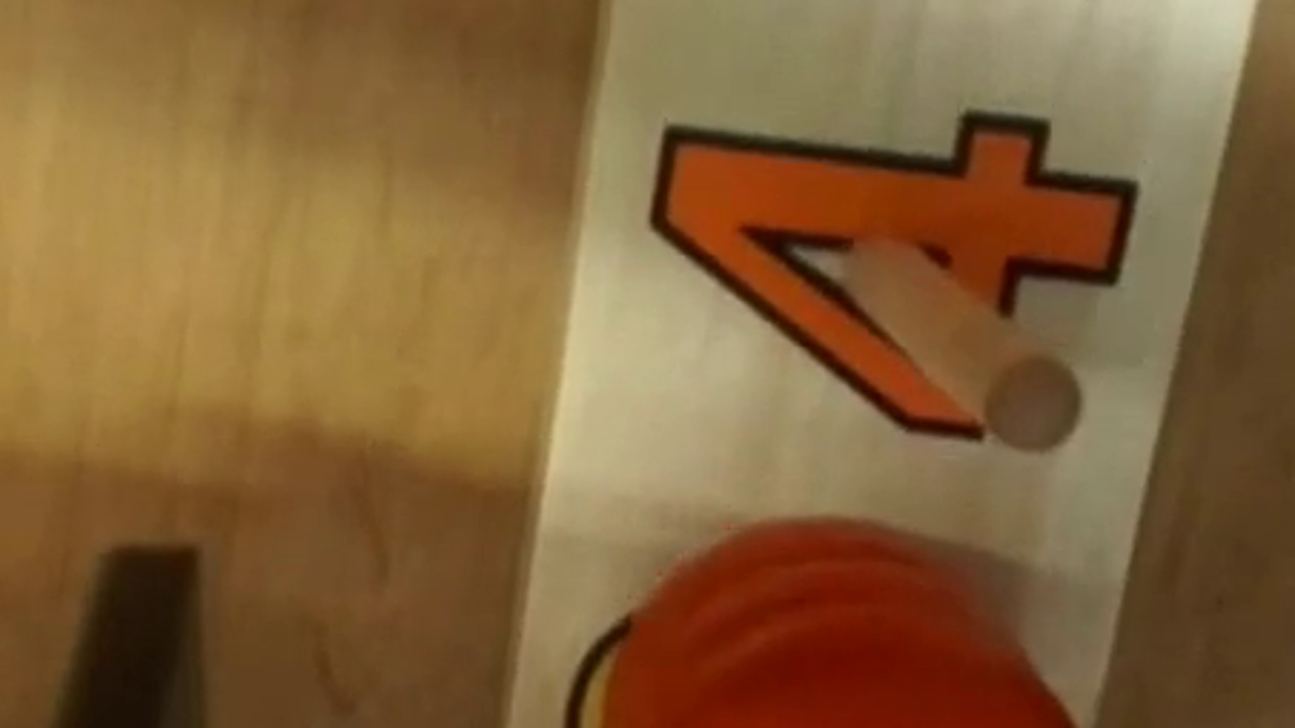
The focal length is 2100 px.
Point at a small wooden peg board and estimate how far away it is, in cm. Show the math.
Pixel: (929, 18)
Edge pixels: (582, 198), (1188, 305)
Size in the image = sqrt((1188 - 582)**2 + (305 - 198)**2) = 615 px
Physical size ~ 5.7 cm
Depth = focal length * physical size / size in the image = 2100 * 5.7 / 615 = 19.5 cm
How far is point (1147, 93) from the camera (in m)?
0.190
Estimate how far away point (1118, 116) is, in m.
0.190
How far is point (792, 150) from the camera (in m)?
0.191
